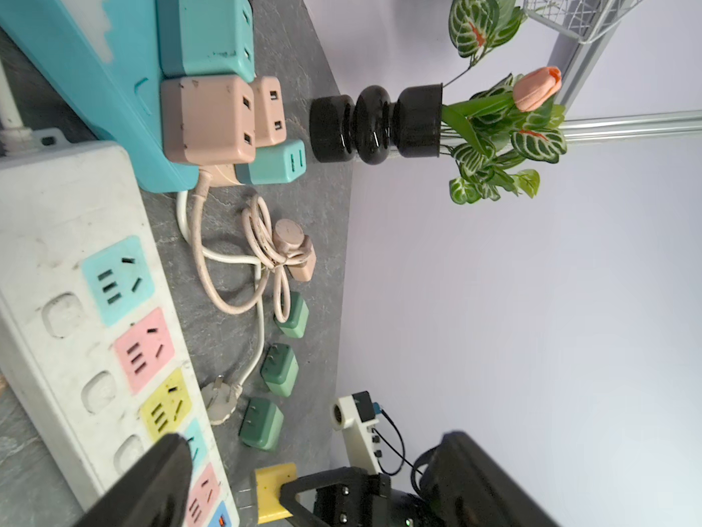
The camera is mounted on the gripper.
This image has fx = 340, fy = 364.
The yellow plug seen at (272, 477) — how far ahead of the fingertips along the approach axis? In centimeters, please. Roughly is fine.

~13 cm

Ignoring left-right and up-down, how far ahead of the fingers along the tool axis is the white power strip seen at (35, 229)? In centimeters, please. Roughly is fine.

~6 cm

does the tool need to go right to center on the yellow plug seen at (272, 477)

no

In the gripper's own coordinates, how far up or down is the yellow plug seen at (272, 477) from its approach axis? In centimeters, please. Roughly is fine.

down: 22 cm

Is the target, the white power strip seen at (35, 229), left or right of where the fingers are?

left

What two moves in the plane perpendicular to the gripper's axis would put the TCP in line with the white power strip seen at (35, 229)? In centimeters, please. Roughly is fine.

left: 11 cm and up: 4 cm

